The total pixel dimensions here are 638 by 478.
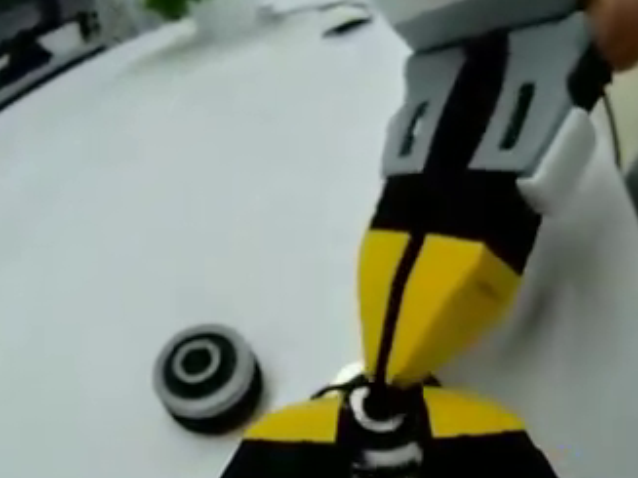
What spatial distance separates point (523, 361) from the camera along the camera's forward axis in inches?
5.60

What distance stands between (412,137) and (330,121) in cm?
19.9

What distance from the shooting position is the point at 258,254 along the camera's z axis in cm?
22.0

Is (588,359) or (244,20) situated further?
(244,20)

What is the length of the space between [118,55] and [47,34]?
1596 mm

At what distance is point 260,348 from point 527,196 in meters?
0.122

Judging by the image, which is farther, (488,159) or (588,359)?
(588,359)

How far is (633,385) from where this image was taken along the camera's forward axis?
11.9 centimetres

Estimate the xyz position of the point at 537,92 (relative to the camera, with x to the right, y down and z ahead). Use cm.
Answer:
(6.5, -4.4, 10.6)

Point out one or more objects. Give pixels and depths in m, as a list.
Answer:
- table (30, 272): 0.246 m
- metal wheel (381, 420): 0.120 m

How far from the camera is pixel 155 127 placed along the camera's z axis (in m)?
0.409

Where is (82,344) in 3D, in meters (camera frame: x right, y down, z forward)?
(-0.125, 0.056, 0.187)

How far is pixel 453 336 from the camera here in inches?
4.30

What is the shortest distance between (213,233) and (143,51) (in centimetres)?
85.4

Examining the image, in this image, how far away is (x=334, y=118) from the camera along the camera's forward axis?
0.341m

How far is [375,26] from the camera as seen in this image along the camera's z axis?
623mm

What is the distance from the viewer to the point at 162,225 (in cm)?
25.8

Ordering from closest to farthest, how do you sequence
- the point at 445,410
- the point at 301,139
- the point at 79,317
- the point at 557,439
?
the point at 445,410
the point at 557,439
the point at 79,317
the point at 301,139
